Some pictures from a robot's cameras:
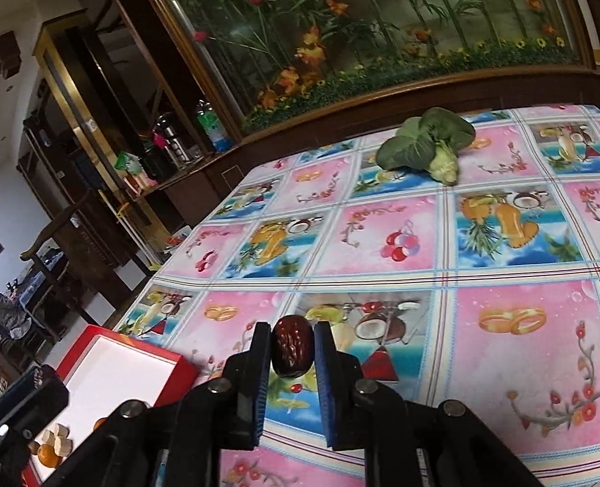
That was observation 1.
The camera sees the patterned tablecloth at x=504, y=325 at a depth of 157 mm.
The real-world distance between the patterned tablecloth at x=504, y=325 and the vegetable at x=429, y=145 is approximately 233 mm.
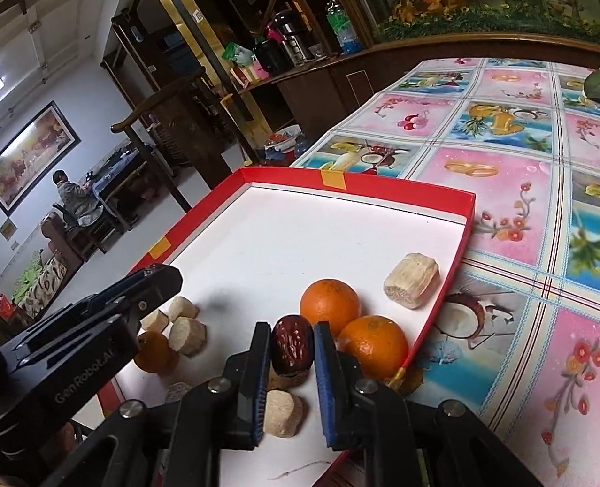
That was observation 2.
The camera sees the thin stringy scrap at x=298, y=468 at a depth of 110 mm.
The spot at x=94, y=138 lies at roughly 3735 mm from the camera.
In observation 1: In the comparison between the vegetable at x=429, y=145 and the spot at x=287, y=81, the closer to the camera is the vegetable at x=429, y=145.
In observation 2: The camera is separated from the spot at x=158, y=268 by 161 mm.
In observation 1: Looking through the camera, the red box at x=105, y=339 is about 350 mm away.
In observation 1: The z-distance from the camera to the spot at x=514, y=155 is 300 mm.
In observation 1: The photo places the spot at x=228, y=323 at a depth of 291 mm.
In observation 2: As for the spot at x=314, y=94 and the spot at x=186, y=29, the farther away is the spot at x=186, y=29.
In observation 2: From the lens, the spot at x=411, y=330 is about 145 mm away.
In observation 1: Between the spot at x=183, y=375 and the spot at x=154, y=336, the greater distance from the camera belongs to the spot at x=154, y=336.
